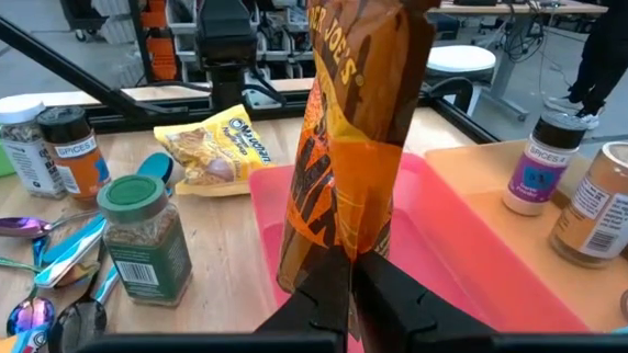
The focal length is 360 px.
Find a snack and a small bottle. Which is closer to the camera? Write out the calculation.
Snack: at (372, 34), depth ≈ 8.1 cm
Small bottle: at (556, 137), depth ≈ 35.6 cm
Comparison: 8.1 < 35.6
Closer: snack
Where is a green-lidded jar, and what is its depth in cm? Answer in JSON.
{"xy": [143, 236], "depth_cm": 25.1}
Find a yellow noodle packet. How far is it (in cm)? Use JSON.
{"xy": [216, 147], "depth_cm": 41.4}
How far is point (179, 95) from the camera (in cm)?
62.6
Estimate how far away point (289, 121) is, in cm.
59.1
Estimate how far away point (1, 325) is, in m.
0.279
